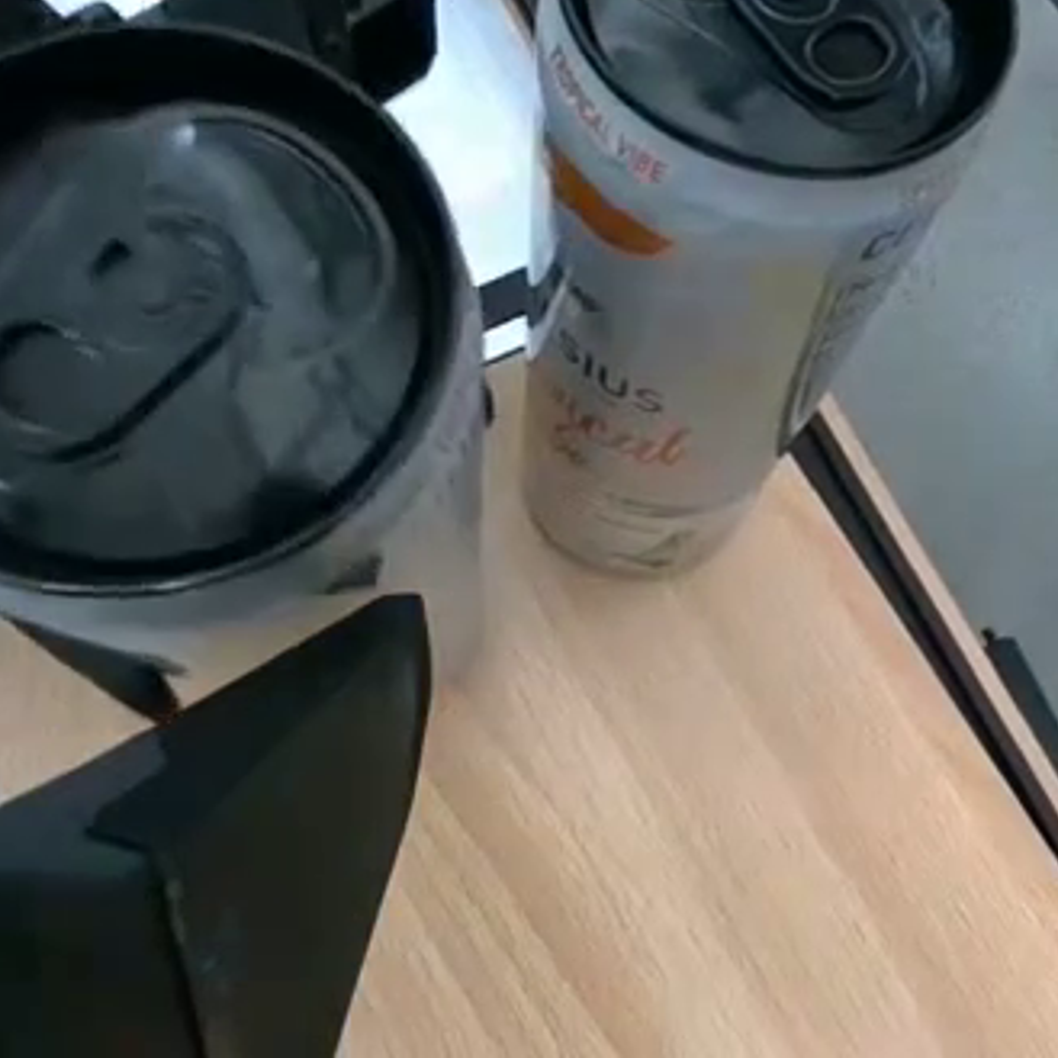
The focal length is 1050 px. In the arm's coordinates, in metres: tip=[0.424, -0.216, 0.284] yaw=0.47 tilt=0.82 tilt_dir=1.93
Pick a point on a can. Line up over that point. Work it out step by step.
Can: pixel (776, 33)
Where the gripper would land: (628, 825)
Gap right in the image ~ 0.003 m
Gap up in the image ~ 0.074 m
Image right, in the arm's axes = (cos(yaw), sin(yaw)) = (cos(0.47), sin(0.47)) = (0.892, 0.453)
Image up, in the arm's axes = (-sin(yaw), cos(yaw)) = (-0.453, 0.892)
Move = gap right * image right + gap up * image up = 0.003 * (0.892, 0.453) + 0.074 * (-0.453, 0.892) = (-0.031, 0.067) m
New position = tip + move = (0.424, -0.216) + (-0.031, 0.067) = (0.393, -0.149) m
Length of the move = sqrt((-0.031)**2 + 0.067**2) = 0.074 m
Lined up already (within 0.02 m)? 0.074 >= 0.02, so no
